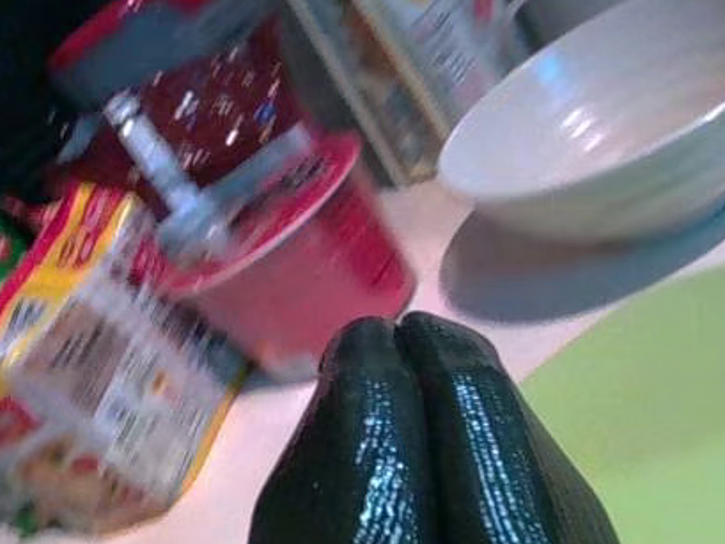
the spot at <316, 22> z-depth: 48 centimetres
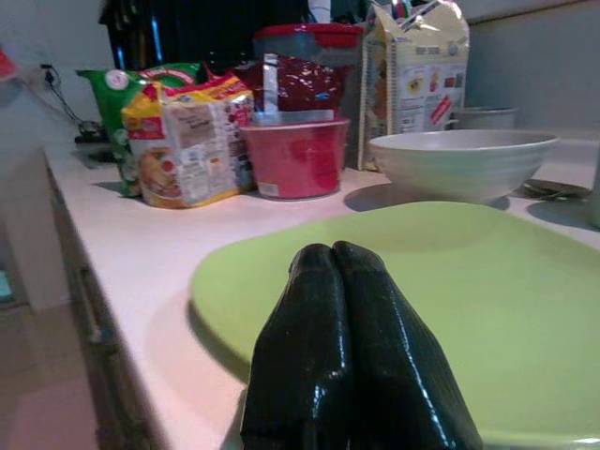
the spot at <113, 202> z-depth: 50 centimetres
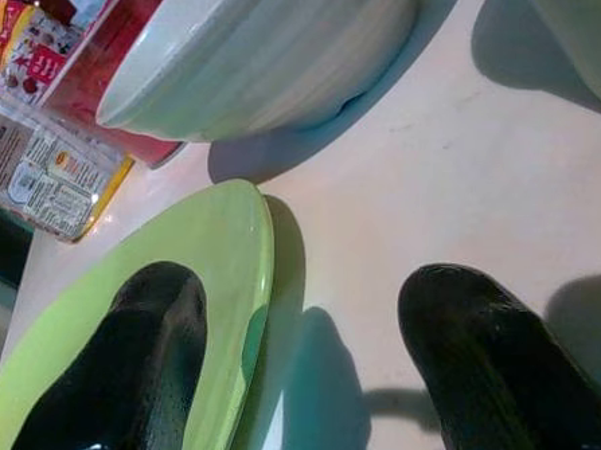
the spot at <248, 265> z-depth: 17 centimetres
